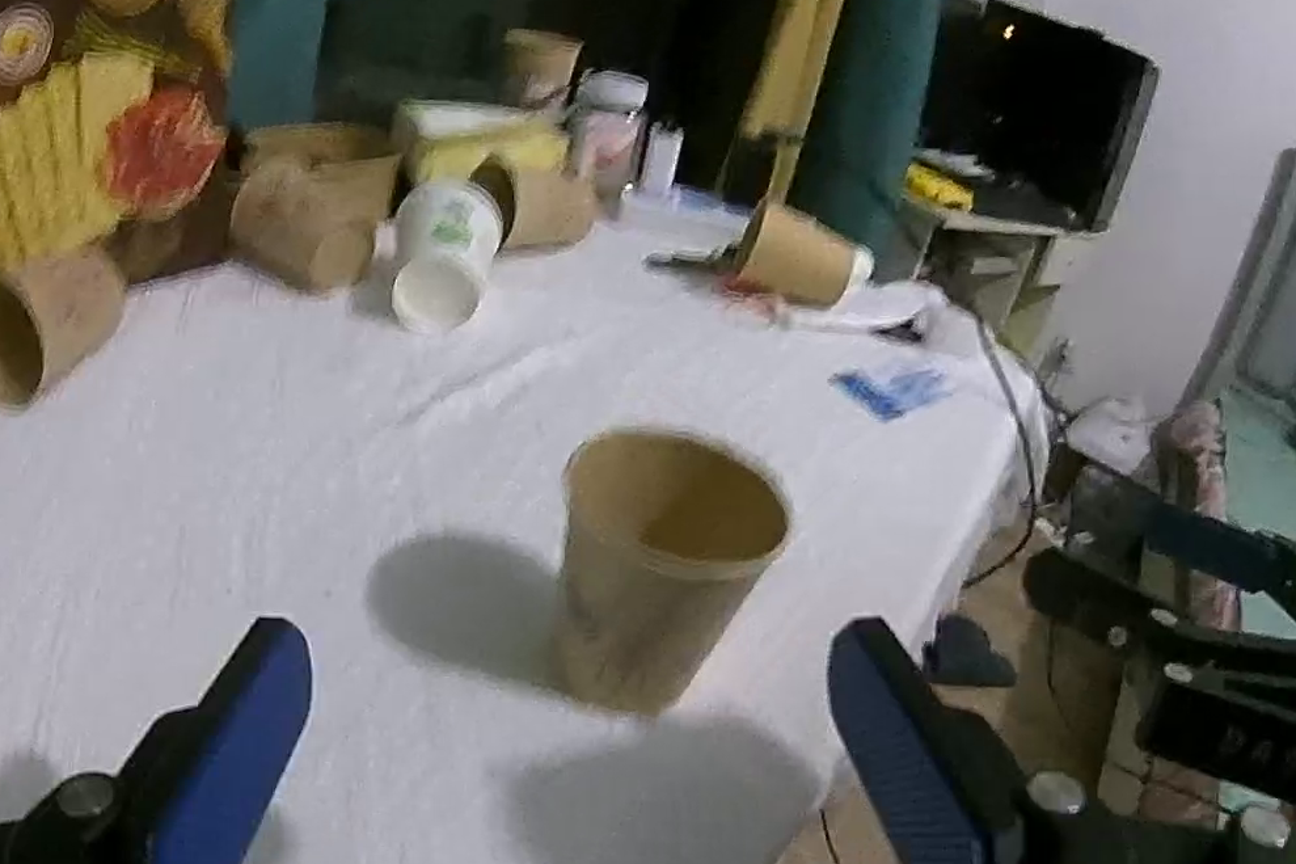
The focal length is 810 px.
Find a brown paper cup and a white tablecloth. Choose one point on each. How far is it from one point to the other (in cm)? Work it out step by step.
Brown paper cup: at (666, 568), depth ≈ 22.4 cm
White tablecloth: at (51, 568), depth ≈ 27.3 cm
Gap across the image ≈ 23.7 cm
Depth gap = 27.3 - 22.4 = 4.9 cm
Straight-line distance = √(gap across the image² + depth gap²) = √(23.7² + 4.9²) = 24.2 cm
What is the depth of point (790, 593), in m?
0.35
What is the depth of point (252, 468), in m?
0.35
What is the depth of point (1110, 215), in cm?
158.3
